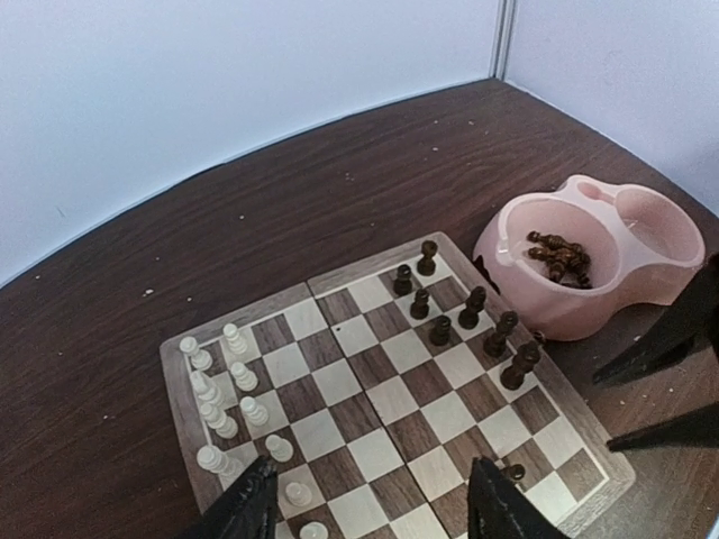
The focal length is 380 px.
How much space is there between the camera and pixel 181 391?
0.869 ft

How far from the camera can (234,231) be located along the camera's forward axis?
41.1 cm

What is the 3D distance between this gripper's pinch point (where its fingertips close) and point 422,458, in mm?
159

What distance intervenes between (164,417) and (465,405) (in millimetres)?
245

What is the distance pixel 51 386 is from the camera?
0.28 meters

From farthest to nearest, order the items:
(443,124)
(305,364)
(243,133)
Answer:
1. (443,124)
2. (243,133)
3. (305,364)

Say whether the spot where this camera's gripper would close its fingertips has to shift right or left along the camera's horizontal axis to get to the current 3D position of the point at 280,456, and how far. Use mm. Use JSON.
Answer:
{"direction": "left", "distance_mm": 60}

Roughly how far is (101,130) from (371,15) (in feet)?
1.43

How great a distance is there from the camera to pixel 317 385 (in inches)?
10.60

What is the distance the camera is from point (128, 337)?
12.71 inches

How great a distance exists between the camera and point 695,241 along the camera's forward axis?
1.070 ft

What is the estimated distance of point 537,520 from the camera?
6.0 cm

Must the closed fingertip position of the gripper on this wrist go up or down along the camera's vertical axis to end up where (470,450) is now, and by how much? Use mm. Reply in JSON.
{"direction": "down", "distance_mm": 64}

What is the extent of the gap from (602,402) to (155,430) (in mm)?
382

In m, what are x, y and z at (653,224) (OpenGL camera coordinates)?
(0.365, 0.073, -0.390)

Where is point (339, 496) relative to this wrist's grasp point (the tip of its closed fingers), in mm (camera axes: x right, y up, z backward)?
(-20, -88, -125)

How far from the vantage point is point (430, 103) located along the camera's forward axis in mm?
611

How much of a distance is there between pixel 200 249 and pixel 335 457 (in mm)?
278

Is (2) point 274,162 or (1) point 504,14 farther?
(1) point 504,14

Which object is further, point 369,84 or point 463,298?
point 369,84

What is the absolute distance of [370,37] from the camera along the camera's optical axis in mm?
531

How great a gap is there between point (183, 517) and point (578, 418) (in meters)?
0.31

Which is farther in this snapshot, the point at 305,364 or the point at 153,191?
the point at 153,191

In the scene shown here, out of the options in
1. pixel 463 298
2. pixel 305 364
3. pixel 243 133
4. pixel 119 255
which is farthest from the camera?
pixel 243 133

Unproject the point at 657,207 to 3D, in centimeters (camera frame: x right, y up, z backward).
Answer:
(36.5, 9.3, -37.7)

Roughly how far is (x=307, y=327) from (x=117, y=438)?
0.656ft

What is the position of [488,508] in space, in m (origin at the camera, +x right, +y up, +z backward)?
(0.028, -0.053, -0.074)
